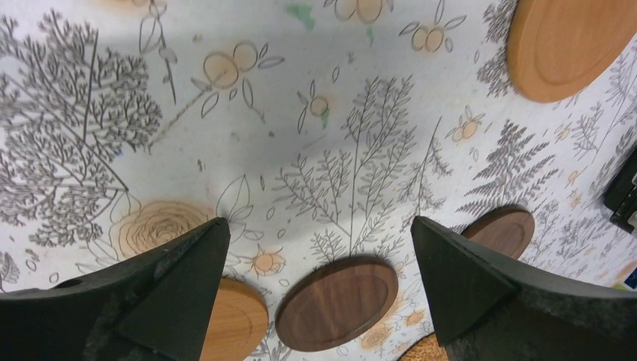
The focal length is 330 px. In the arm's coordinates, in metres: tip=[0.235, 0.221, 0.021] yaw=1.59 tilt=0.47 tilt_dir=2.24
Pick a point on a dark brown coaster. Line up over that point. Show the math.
Dark brown coaster: pixel (338, 301)
Going straight down, the gripper lands at: (306, 201)
Offset right in the picture ~ 0.017 m
Offset up in the picture ~ -0.084 m
Picture right, in the arm's axes = (cos(yaw), sin(yaw)) = (cos(1.59), sin(1.59)) = (-0.019, 1.000)
Picture up, in the arm's axes = (-sin(yaw), cos(yaw)) = (-1.000, -0.019)
Move = offset right * picture right + offset up * picture up = 0.017 * (-0.019, 1.000) + (-0.084) * (-1.000, -0.019) = (0.084, 0.019) m
New position = tip + move = (0.235, 0.221) + (0.084, 0.019) = (0.319, 0.240) m
Distance to move = sqrt(0.084**2 + 0.019**2) = 0.086 m
Lined up to begin with (within 0.02 m)? 0.086 >= 0.02, so no
